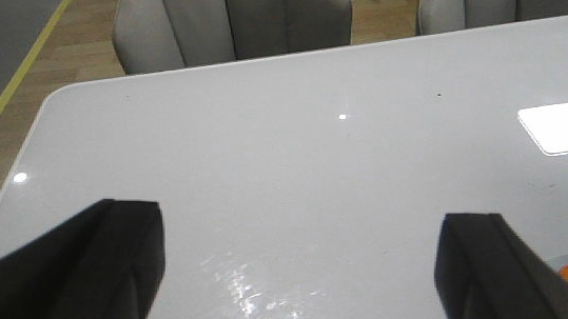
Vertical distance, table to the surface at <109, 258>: 386 mm
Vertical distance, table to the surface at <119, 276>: 387 mm
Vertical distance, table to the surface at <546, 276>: 378 mm
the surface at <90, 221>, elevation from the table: 385 mm
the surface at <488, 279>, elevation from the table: 379 mm
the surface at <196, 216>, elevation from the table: 0 mm
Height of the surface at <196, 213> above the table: 0 mm
